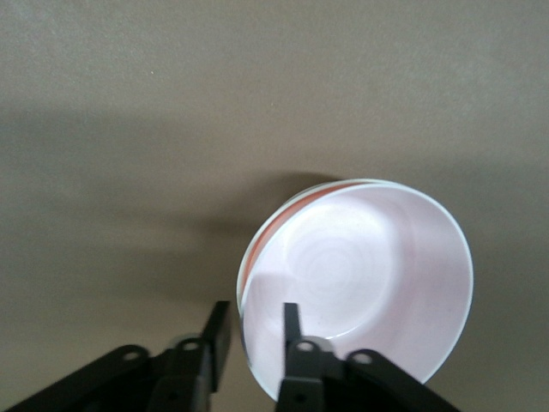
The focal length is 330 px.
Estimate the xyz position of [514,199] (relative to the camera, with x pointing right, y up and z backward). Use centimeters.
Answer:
(14.0, 0.6, -19.5)

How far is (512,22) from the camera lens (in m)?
0.167

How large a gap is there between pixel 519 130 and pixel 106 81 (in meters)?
0.223

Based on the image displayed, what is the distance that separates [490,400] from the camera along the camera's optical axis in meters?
0.237

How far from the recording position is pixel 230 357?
0.684 ft

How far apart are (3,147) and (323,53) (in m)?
0.176

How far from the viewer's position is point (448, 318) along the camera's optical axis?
0.163 meters

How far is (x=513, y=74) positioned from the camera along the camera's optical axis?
17.4 centimetres

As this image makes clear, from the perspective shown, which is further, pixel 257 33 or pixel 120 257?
pixel 120 257

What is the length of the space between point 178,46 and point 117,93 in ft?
0.131

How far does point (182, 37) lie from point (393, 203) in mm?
133

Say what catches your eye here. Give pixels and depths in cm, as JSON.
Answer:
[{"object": "pink bowl", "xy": [369, 275], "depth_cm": 18.5}]

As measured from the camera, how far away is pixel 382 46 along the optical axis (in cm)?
16.8

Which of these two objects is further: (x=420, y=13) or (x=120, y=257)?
(x=120, y=257)

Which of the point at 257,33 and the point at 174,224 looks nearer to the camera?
the point at 257,33

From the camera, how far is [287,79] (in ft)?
0.562

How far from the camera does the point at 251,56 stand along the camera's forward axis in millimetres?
167

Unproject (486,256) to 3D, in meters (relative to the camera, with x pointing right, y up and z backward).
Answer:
(0.130, -0.029, -0.204)
